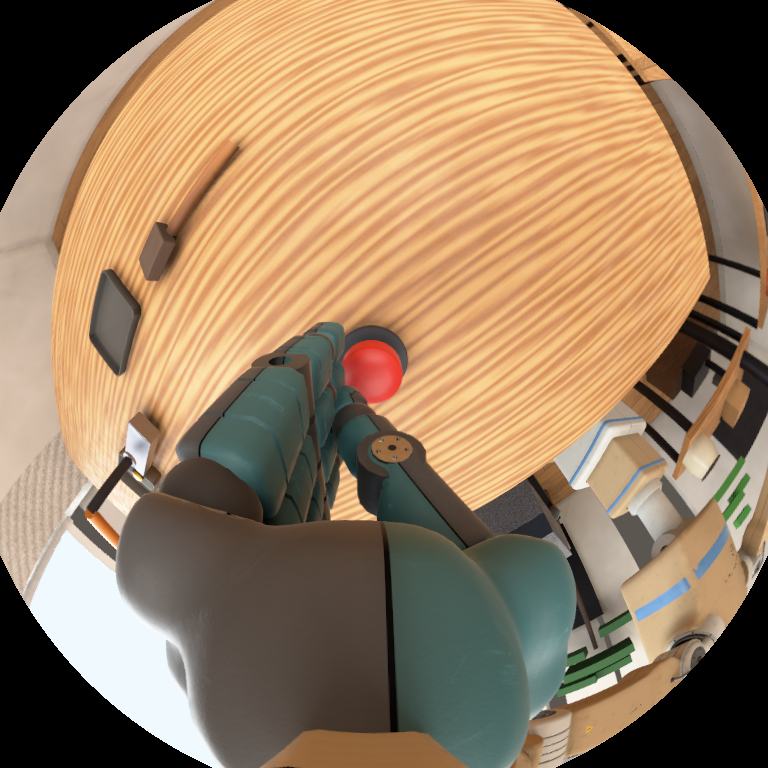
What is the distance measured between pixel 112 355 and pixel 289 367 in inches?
15.74

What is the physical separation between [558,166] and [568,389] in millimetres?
272

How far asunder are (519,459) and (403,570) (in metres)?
0.372

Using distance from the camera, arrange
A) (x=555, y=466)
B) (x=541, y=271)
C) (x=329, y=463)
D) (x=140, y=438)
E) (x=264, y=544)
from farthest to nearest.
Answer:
(x=555, y=466) → (x=140, y=438) → (x=541, y=271) → (x=329, y=463) → (x=264, y=544)

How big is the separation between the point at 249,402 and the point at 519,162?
0.290 meters

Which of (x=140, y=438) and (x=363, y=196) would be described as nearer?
(x=363, y=196)

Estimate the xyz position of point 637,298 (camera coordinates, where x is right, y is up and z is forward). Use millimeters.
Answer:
(351, 118, 210)

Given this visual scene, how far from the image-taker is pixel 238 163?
14.6cm

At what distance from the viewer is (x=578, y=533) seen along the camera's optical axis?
1407mm

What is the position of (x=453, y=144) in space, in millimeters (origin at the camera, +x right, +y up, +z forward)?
(63, 216, 149)

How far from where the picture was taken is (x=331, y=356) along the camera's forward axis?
0.423ft

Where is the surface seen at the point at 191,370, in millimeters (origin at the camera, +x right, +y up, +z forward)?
(-233, 16, 245)

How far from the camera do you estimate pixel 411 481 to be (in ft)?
0.303

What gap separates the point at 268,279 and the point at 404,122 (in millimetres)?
197

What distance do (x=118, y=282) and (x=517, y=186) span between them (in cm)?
46.6

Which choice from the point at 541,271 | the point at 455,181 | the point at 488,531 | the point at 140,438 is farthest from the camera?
the point at 140,438

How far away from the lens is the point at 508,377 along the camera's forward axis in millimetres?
262

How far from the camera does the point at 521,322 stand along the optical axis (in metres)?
0.232

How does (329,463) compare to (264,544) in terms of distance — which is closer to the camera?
(264,544)

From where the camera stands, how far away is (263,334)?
23.1 cm

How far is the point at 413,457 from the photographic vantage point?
10.5 centimetres

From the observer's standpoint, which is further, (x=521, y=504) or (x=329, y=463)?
(x=521, y=504)

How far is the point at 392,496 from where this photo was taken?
3.54 inches
